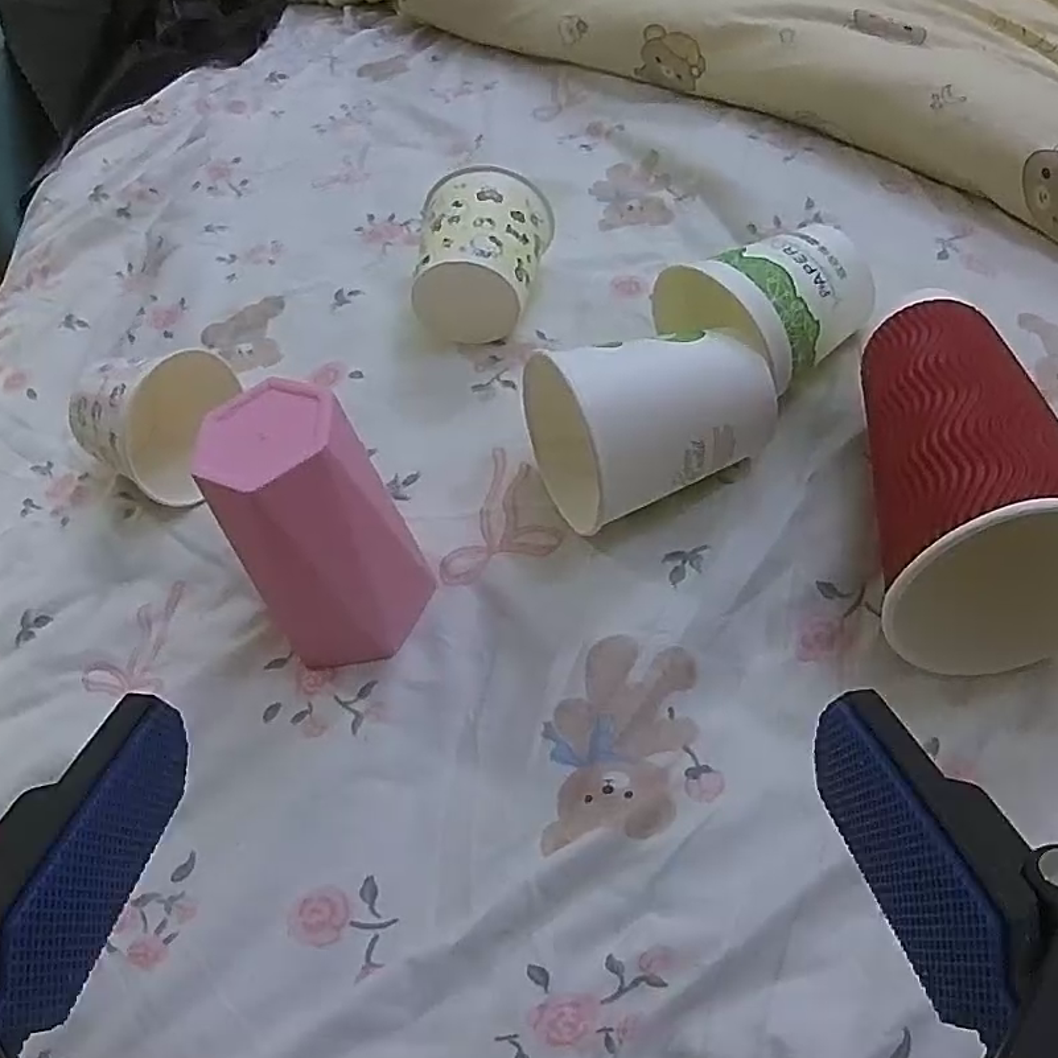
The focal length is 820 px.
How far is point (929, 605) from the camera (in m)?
0.223
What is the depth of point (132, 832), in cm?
9.2
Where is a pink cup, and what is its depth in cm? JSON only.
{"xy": [285, 474], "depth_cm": 24.1}
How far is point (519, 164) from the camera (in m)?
0.522
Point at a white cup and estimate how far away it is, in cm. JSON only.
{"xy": [632, 422], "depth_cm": 27.6}
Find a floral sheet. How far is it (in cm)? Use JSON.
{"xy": [418, 1029], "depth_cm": 19.6}
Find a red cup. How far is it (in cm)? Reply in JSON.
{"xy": [1005, 546], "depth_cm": 20.2}
